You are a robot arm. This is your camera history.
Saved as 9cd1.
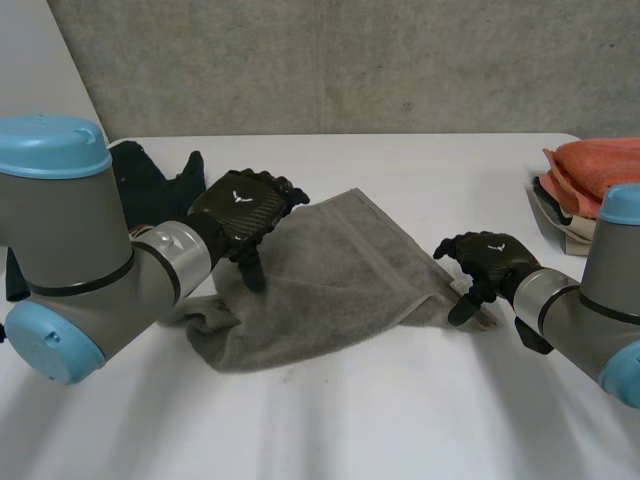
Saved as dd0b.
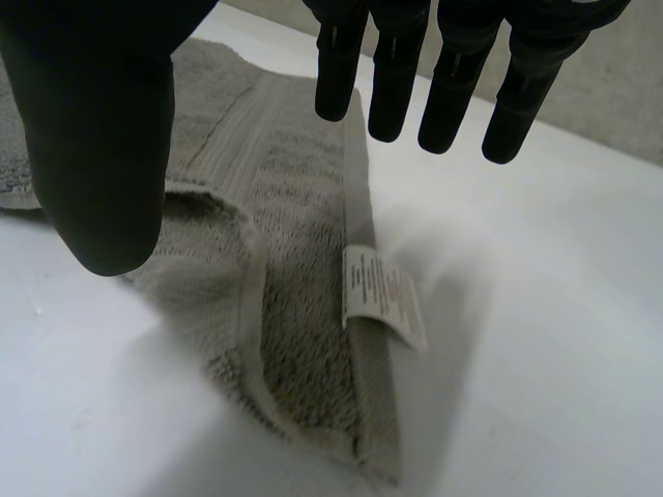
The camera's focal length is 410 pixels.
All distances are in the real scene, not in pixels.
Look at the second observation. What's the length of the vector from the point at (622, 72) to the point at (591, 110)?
5.2 centimeters

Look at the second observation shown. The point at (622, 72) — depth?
50.8 centimeters

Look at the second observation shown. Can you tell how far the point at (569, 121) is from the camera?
55.8 centimeters

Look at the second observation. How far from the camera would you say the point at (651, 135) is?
51.7 centimeters

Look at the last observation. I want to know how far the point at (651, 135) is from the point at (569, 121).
9.5 centimeters

